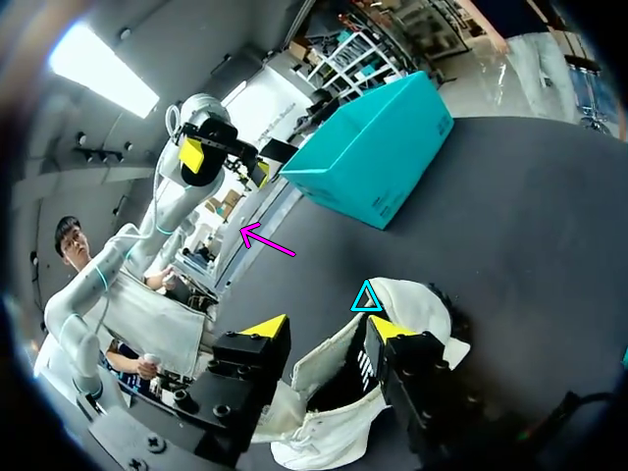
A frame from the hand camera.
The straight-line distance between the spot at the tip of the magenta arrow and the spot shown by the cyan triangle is 126.0 cm.
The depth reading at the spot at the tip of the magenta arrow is 134.8 cm.
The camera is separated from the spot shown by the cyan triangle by 28.5 cm.
